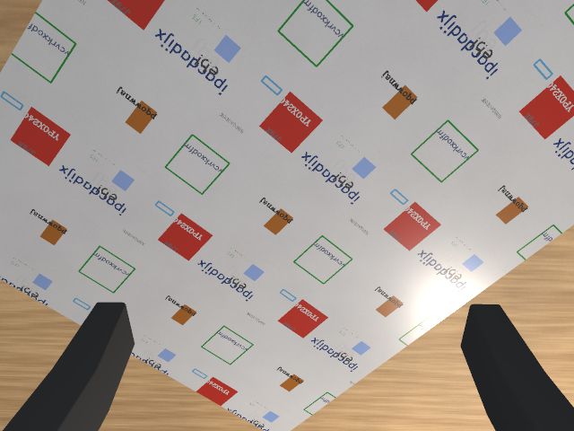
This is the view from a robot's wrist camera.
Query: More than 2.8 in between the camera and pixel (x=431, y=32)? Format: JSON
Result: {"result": true}
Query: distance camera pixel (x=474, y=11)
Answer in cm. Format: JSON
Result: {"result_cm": 16.7}
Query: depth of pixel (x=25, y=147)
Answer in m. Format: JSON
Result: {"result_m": 0.194}
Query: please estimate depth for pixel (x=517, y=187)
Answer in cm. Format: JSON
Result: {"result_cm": 20.0}
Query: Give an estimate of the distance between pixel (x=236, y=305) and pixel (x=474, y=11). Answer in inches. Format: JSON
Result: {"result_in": 6.1}
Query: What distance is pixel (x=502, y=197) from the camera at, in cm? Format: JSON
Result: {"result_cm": 20.2}
